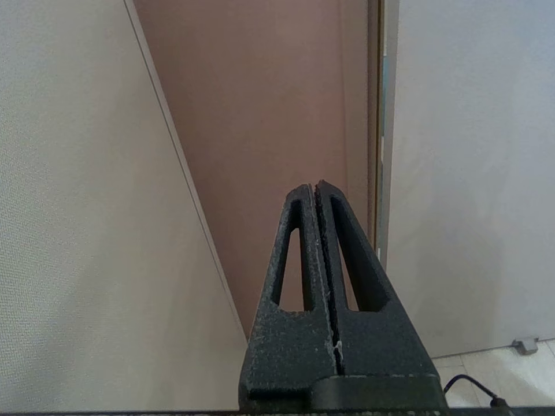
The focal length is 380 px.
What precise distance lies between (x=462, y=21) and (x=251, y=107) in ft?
1.025

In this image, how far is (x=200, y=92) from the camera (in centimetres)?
59.0

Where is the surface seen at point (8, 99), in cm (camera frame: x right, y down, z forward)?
(-16.8, -6.8, 23.4)

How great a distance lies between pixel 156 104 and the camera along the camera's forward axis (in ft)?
1.546

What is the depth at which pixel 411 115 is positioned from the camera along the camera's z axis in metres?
0.501

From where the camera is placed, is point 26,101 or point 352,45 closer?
point 26,101

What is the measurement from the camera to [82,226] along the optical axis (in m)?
0.292

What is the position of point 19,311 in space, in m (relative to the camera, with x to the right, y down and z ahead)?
(-0.153, 0.062, 0.220)

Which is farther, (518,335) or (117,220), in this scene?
(518,335)

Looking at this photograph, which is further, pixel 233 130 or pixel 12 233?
pixel 233 130

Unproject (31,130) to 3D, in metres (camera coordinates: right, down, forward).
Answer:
(-0.165, -0.052, 0.250)

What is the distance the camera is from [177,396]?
0.421m

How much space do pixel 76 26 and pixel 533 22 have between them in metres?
0.488

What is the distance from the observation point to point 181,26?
1.755ft

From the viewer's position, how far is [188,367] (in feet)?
1.536

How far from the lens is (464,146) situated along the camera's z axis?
52.6 cm

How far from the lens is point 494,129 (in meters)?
0.511

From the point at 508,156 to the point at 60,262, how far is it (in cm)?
56.9

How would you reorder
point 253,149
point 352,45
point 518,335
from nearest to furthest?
point 352,45, point 253,149, point 518,335

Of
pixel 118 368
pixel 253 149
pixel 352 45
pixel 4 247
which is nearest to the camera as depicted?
pixel 4 247

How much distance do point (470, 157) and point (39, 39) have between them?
20.66 inches

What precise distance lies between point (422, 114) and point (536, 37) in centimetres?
15.0

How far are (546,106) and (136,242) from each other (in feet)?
1.769
